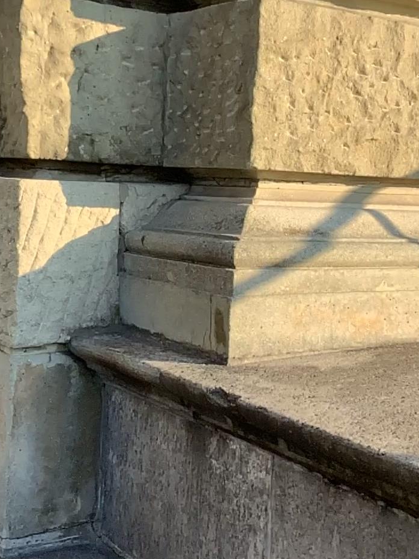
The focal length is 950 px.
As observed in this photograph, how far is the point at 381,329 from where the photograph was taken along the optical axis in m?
2.52

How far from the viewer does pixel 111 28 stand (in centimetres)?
266

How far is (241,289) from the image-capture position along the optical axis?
7.63 feet

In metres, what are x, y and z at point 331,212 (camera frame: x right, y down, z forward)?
(0.33, -0.18, 2.54)

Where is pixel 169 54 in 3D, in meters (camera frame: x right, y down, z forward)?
(-0.11, -0.63, 2.67)

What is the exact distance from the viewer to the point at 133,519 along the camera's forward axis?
8.83 feet

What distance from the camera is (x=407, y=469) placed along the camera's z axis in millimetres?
1587

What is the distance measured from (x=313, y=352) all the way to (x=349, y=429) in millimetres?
600

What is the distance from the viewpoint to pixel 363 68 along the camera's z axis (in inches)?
102

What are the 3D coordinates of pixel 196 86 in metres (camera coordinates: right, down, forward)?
(-0.04, -0.53, 2.63)

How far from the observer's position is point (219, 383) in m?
2.14

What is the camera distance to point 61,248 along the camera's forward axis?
2614 mm

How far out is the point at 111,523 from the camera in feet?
9.15
